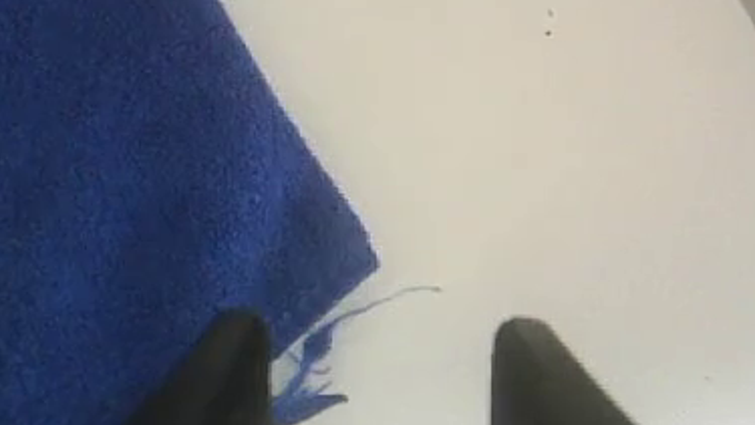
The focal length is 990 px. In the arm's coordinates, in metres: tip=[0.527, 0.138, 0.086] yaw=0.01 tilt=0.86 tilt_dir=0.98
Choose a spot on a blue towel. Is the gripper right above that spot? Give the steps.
Blue towel: pixel (23, 158)
Spot straight below the gripper: (127, 413)
Gap right in the image ≈ -0.025 m
Gap up in the image ≈ 0.043 m
Image right, in the arm's axes = (cos(yaw), sin(yaw)) = (cos(0.01), sin(0.01)) = (1.000, 0.010)
Image up, in the arm's axes = (-sin(yaw), cos(yaw)) = (-0.010, 1.000)
Move = gap right × image right + gap up × image up = -0.025 × (1.000, 0.010) + 0.043 × (-0.010, 1.000) = (-0.025, 0.043) m
Goal = tip + move = (0.527, 0.138) + (-0.025, 0.043) = (0.502, 0.181) m
Length of the move = √((-0.025)² + 0.043²) = 0.050 m
Lined up (within 0.02 m)? 0.050 ≥ 0.02, so no
